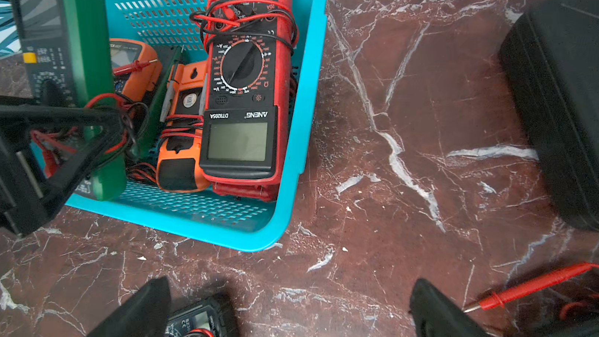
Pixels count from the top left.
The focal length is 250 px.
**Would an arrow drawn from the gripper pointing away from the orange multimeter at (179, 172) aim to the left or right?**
right

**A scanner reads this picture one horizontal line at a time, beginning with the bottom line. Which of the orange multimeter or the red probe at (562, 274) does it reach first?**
the red probe

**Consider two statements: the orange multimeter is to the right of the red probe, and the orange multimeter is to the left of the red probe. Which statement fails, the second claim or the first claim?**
the first claim

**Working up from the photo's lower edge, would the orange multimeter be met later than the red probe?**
yes

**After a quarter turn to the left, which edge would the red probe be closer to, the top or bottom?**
top

